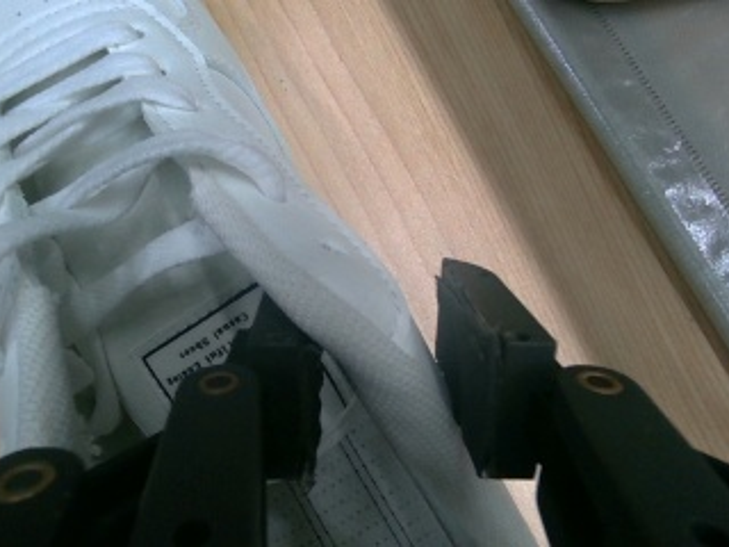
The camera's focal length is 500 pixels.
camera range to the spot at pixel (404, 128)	18.7cm.
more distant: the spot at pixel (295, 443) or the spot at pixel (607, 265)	The spot at pixel (607, 265).
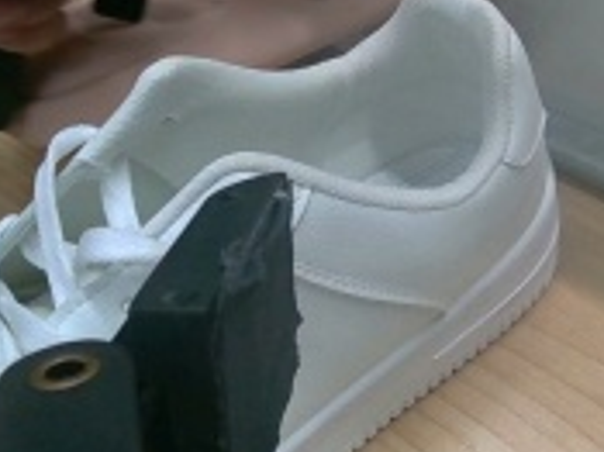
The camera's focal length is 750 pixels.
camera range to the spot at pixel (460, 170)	25.6cm.
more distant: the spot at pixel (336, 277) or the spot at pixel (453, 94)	The spot at pixel (453, 94).
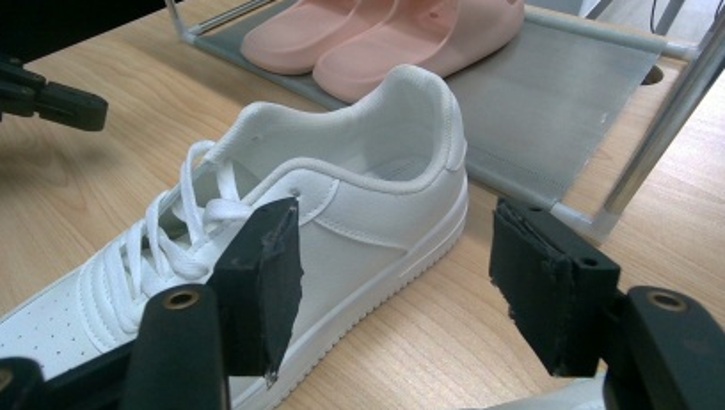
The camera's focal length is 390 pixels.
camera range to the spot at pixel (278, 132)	19.0cm.
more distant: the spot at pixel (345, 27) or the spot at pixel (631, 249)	The spot at pixel (345, 27).
